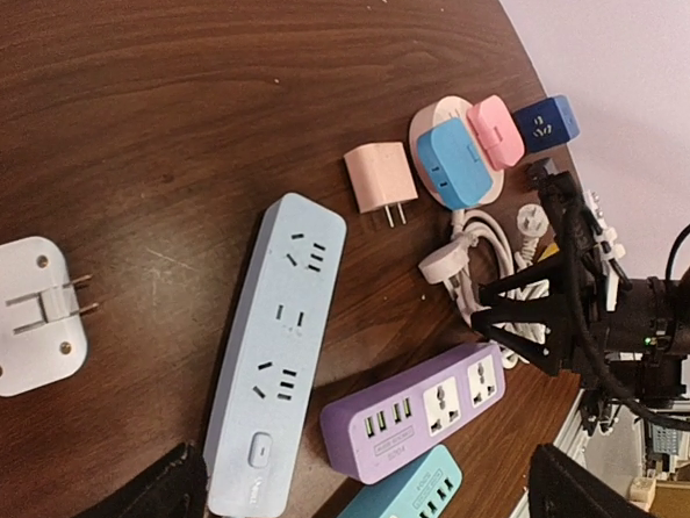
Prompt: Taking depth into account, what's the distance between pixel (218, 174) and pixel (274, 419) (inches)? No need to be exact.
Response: 5 in

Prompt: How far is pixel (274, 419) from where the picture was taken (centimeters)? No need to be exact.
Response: 18 cm

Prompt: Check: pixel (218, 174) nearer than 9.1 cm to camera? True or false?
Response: False

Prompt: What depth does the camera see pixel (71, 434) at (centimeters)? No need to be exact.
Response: 15 cm

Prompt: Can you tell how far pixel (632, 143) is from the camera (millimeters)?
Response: 507 mm

